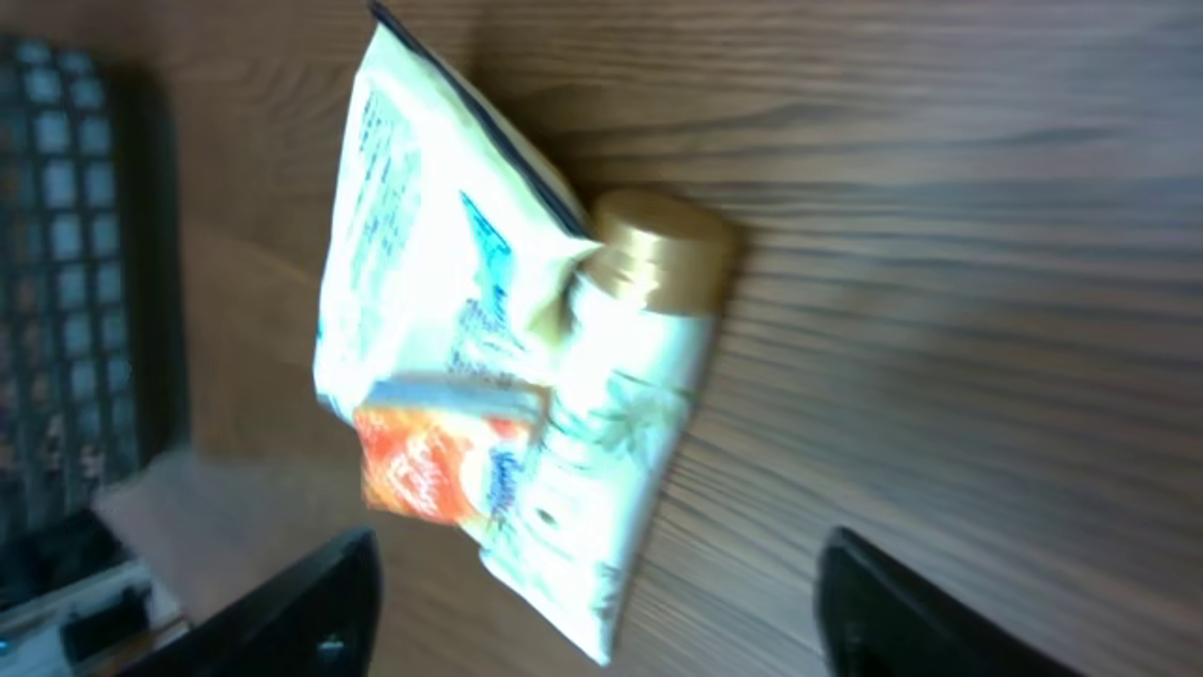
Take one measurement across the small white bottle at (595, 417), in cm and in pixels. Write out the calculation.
Physical span ≈ 5.0 cm
Opposite edges: (552, 403), (675, 443)
Span in pixels = sqrt((675 - 552)^2 + (443 - 403)^2) = 129 px
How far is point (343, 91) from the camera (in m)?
0.341
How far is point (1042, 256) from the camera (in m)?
0.169
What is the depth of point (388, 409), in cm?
25.2
